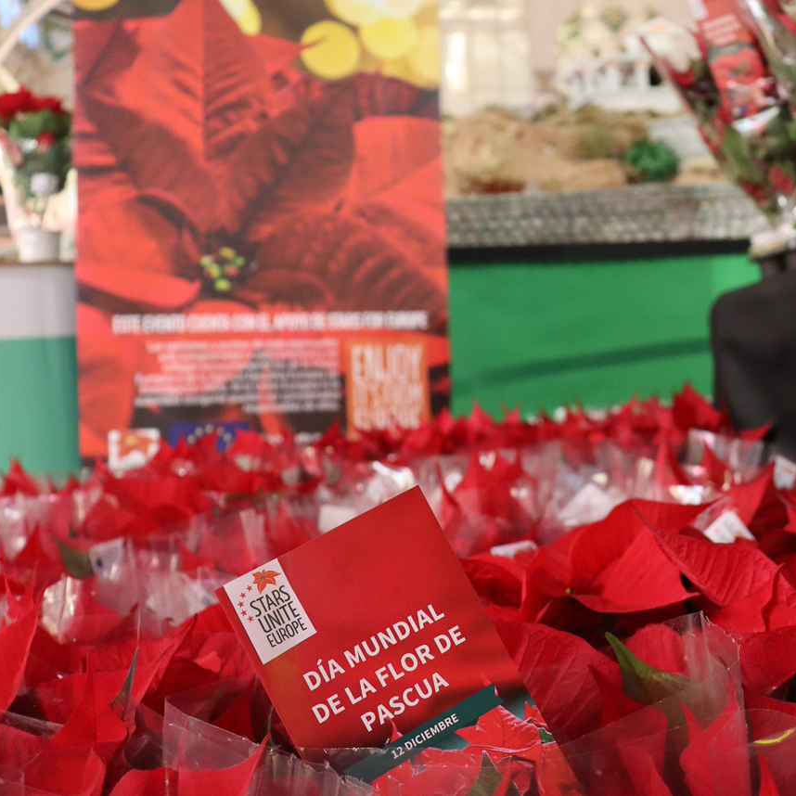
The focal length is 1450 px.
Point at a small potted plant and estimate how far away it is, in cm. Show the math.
Location: (30, 164)
Opposite edges: (23, 88), (38, 261)
Apparent size = sqrt((38 - 23)**2 + (261 - 88)**2) = 174 px
Physical size ~ 33.9 cm
Distance = focal length * physical size / apparent size = 1450 * 33.9 / 174 = 282.5 cm
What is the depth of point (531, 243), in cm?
336.0
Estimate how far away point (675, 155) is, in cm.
332.9
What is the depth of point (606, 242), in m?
3.38
